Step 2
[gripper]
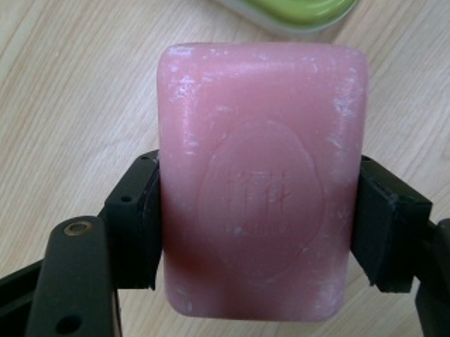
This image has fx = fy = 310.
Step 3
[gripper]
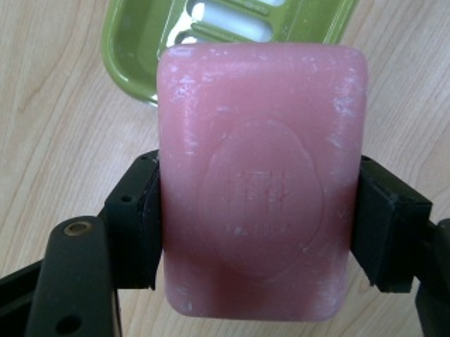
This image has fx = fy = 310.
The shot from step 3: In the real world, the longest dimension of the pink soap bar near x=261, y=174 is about 2.8in.
